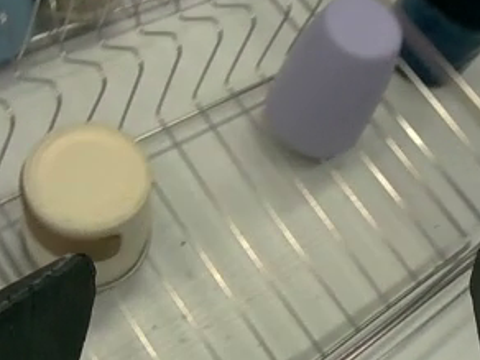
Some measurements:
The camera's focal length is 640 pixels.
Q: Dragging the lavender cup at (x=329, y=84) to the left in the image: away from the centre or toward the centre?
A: toward the centre
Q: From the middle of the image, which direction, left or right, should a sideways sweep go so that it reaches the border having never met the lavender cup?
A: left
